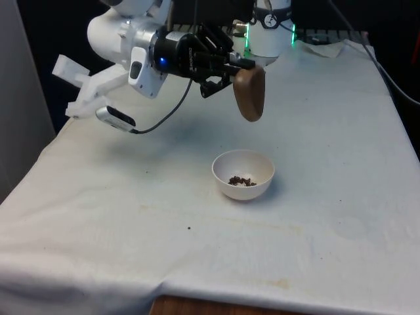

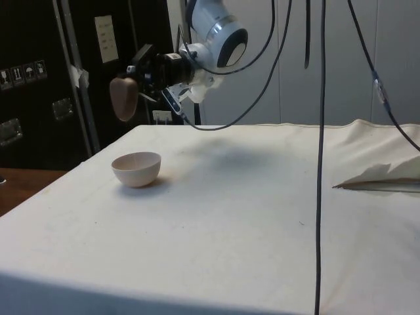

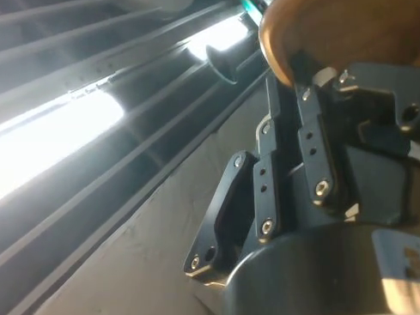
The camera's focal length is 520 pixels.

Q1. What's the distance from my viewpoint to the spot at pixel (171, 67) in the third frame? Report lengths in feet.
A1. Depth: 10.4 feet.

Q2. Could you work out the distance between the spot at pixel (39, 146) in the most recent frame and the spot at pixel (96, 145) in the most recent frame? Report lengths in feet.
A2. That's roughly 1.4 feet.

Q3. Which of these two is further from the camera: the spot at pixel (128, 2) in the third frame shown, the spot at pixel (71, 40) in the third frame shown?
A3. Probably the spot at pixel (128, 2) in the third frame shown.

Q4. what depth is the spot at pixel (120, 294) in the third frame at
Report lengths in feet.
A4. The depth is 6.9 feet.

